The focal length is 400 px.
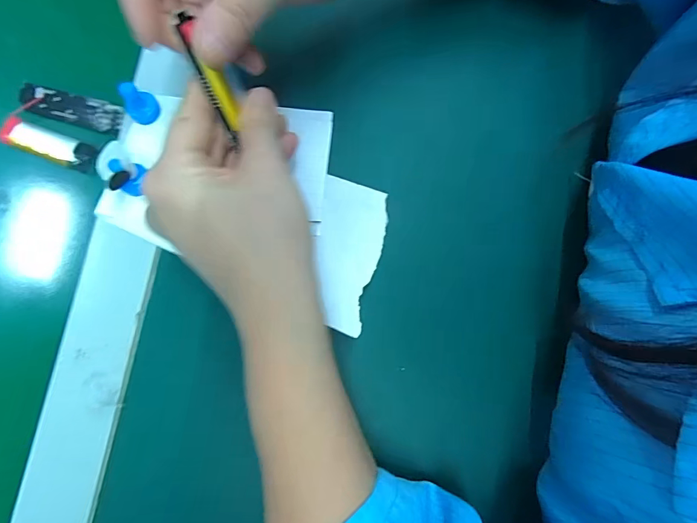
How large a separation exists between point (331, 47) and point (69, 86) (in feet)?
2.97

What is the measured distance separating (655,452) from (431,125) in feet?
0.67

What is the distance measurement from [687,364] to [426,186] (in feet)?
0.53

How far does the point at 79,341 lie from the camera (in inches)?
8.75

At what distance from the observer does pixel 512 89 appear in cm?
25.6

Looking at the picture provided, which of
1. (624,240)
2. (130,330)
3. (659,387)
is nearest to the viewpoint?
(659,387)

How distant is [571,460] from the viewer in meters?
0.18

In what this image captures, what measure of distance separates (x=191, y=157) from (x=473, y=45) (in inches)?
7.93

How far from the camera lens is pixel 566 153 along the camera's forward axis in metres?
0.24

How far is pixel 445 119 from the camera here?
0.849 ft

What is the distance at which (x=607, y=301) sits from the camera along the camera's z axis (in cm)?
18.6

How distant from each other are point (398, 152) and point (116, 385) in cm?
21.4

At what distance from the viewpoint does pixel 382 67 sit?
26.6 cm

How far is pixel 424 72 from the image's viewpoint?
26.4 cm

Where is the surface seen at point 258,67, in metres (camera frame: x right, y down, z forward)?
(-0.046, -0.099, 0.204)

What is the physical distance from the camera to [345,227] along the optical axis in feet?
0.75

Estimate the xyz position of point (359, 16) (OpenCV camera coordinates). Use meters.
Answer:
(0.007, -0.160, 0.263)

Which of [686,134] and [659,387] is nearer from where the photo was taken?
[659,387]

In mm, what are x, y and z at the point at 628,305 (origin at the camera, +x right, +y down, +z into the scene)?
(121, 19, 174)

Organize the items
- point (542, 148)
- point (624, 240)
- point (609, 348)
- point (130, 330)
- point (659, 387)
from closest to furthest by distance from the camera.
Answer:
point (659, 387), point (609, 348), point (624, 240), point (130, 330), point (542, 148)

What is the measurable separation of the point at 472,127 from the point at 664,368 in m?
0.17

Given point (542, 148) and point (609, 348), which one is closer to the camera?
point (609, 348)
